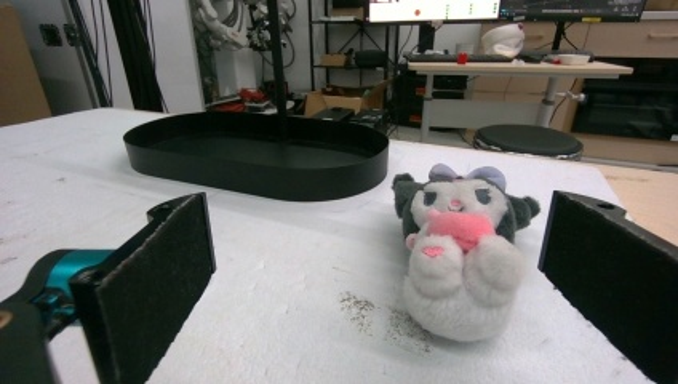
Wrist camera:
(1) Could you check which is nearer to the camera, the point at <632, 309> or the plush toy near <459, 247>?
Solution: the point at <632, 309>
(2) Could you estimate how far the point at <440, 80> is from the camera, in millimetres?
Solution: 2318 mm
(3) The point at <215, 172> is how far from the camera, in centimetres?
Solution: 31.0 cm
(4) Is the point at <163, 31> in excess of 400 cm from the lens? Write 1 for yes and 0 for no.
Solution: 0
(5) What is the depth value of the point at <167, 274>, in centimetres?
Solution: 6.9 cm
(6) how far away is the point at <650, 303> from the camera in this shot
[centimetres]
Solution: 6.4 cm
